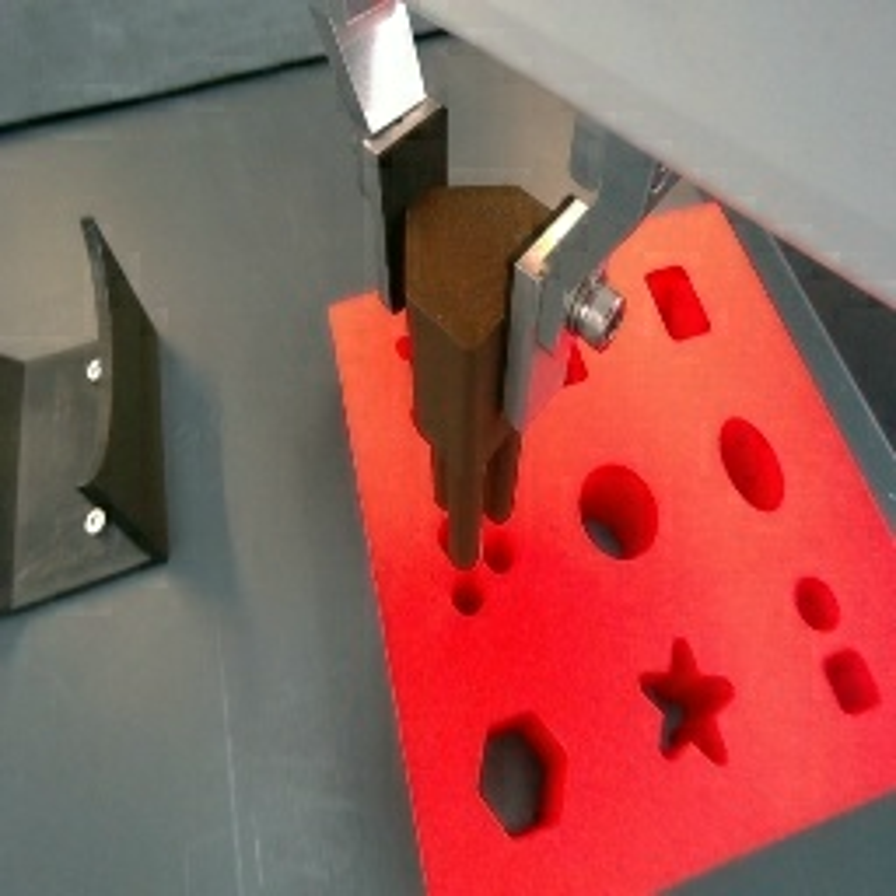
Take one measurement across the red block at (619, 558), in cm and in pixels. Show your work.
Real size: about 22.5 cm
Opposite edges: (383, 601), (876, 513)
Size in pixels = sqrt((876 - 383)^2 + (601 - 513)^2) = 501 px
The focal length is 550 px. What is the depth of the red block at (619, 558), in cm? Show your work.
Depth = focal length * real size / size in pixels = 550 * 22.5 / 501 = 24.7 cm
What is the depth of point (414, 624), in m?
0.23
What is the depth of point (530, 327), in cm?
11.8
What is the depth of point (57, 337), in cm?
34.0
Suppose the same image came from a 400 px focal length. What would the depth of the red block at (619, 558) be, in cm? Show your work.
Depth = focal length * real size / size in pixels = 400 * 22.5 / 501 = 18.0 cm
